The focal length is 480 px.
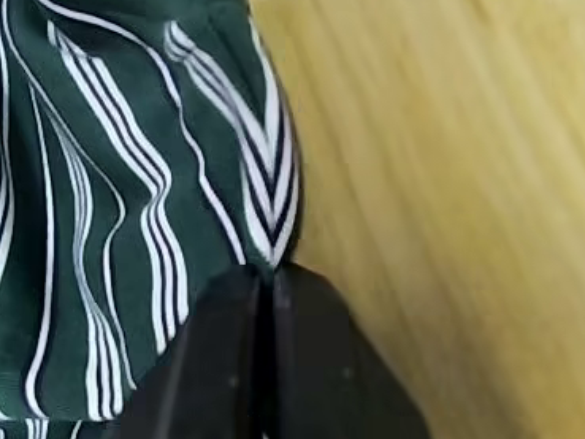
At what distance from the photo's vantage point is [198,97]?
106mm

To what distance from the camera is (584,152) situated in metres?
0.080

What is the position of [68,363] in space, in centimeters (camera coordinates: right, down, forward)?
(-6.0, 3.9, 12.4)

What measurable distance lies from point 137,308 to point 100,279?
1.7 cm

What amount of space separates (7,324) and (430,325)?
0.383ft

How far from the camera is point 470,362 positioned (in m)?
0.086

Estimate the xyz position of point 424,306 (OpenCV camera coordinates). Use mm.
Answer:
(24, 16, 91)

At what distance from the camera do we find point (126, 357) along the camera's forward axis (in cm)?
11.3

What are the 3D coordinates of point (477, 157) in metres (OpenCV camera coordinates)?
(0.033, -0.011, 0.089)

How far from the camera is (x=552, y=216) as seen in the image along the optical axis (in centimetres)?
8.2

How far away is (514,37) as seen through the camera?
0.088m

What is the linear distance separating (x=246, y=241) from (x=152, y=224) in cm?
2.8

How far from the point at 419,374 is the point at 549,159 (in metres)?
0.043

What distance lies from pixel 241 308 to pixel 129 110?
69 millimetres

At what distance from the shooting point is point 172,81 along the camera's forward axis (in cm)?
11.2

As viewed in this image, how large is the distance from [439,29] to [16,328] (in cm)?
13.3

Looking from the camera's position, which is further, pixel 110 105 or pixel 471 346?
pixel 110 105

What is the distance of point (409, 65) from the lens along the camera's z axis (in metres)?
0.099

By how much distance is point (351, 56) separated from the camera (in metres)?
0.107

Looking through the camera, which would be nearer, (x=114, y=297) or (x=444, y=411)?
(x=444, y=411)
